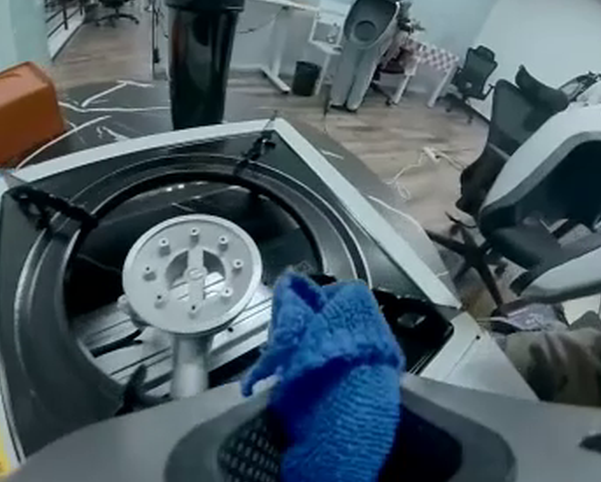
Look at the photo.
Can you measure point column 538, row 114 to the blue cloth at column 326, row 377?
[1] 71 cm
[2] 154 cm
2
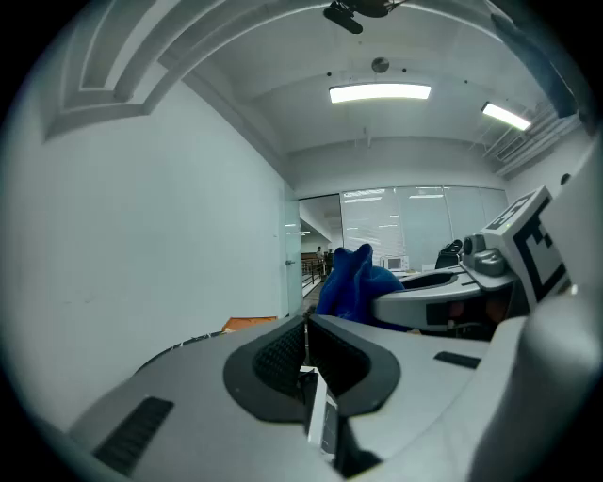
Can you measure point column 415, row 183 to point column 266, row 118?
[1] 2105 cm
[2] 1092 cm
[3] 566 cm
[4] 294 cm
4
